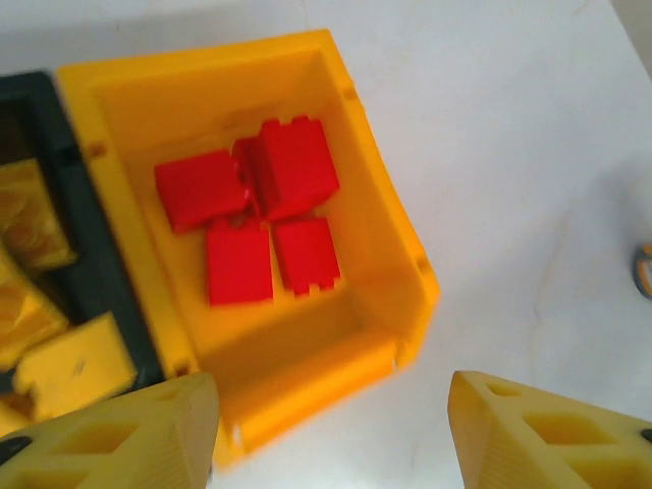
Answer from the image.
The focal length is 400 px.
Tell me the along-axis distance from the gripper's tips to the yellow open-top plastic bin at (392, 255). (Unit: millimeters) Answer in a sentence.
Only counting the approach direction, the yellow open-top plastic bin at (392, 255) is forward of the fingertip plane by 106 mm.
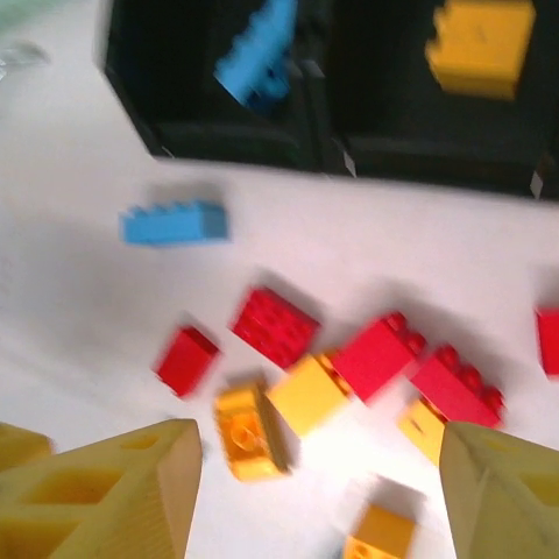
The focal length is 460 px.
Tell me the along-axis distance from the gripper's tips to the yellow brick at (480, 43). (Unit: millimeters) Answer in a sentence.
Only counting the approach direction, the yellow brick at (480, 43) is forward of the fingertip plane by 174 mm.
